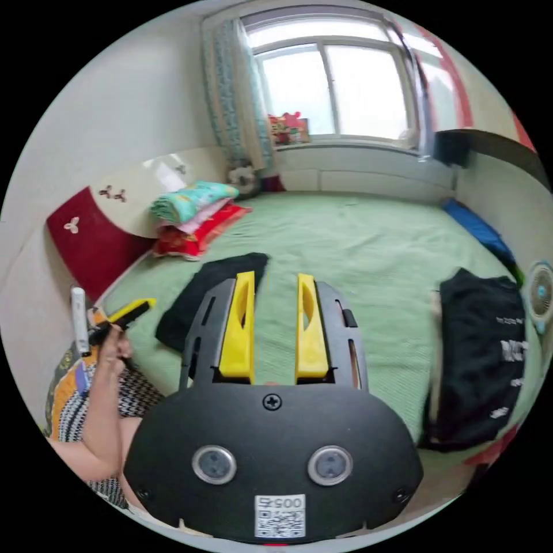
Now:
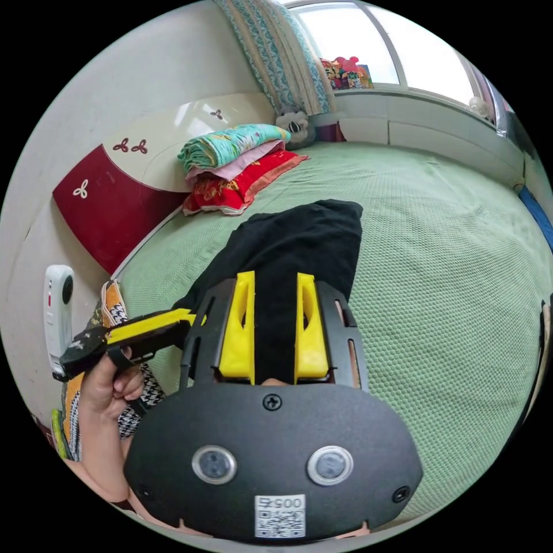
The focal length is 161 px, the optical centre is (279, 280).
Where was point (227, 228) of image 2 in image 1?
[189, 270]
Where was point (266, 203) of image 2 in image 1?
[216, 252]
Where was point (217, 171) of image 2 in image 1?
[179, 226]
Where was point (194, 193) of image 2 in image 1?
[162, 240]
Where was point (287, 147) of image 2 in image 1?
[236, 199]
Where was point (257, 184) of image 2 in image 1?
[210, 235]
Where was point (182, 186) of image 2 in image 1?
[152, 233]
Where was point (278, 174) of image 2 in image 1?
[226, 227]
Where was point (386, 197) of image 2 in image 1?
[291, 245]
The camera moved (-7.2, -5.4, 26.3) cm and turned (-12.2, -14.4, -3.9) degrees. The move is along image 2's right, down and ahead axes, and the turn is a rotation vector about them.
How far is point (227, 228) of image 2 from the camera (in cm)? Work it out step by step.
Same point in image 1: (189, 270)
Lens distortion: too large to triangulate
Depth ~ 50.3 cm
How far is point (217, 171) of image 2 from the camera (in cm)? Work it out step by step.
Same point in image 1: (179, 226)
Lens distortion: too large to triangulate
Depth ~ 56.7 cm
